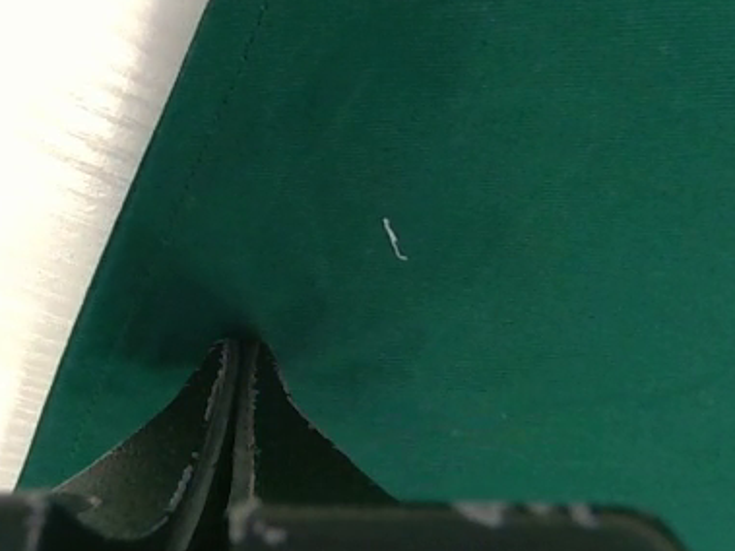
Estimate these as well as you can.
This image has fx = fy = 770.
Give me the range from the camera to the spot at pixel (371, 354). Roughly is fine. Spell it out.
One hundred fifty millimetres
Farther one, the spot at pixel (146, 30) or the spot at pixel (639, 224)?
The spot at pixel (639, 224)
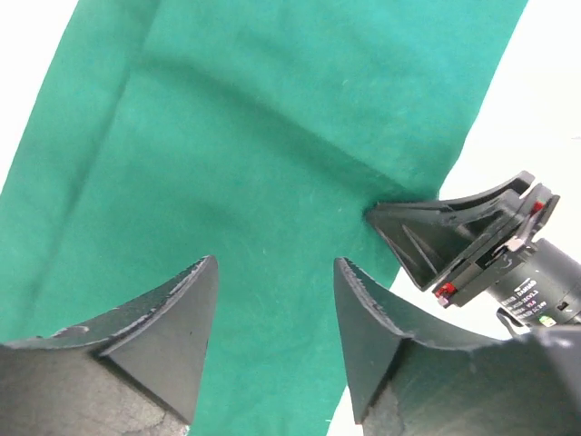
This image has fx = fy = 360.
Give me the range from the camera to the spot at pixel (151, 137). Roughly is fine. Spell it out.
Two hundred fifty-two millimetres
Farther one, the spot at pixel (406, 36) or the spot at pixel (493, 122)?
The spot at pixel (493, 122)
